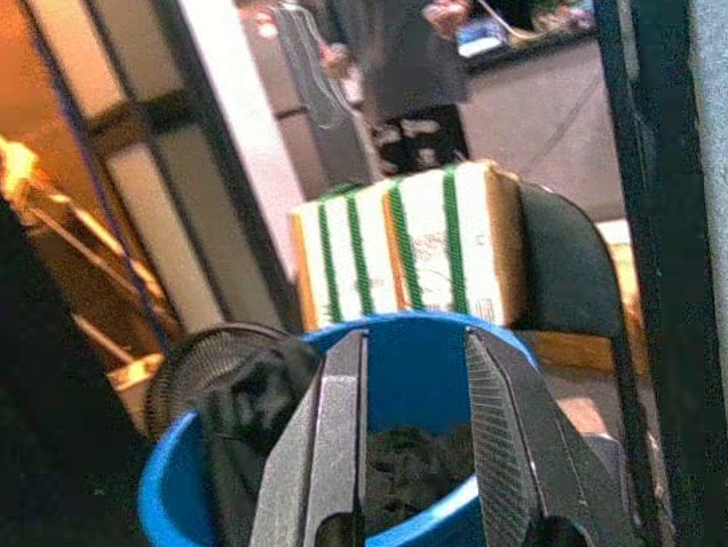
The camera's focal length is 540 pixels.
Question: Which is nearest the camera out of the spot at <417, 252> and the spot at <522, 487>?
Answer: When the spot at <417, 252> and the spot at <522, 487> are compared by distance to the camera, the closer is the spot at <522, 487>.

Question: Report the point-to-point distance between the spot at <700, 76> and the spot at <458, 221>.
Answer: The Euclidean distance from the spot at <700, 76> to the spot at <458, 221> measures 0.350 metres.

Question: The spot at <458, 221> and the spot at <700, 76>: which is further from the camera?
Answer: In terms of distance to the camera, between the spot at <458, 221> and the spot at <700, 76> the larger belongs to the spot at <458, 221>.

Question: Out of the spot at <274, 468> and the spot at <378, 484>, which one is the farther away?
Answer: Depth comparison of the spot at <274, 468> and the spot at <378, 484>: the farther is the spot at <378, 484>.

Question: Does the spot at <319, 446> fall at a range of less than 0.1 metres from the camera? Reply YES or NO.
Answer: YES.

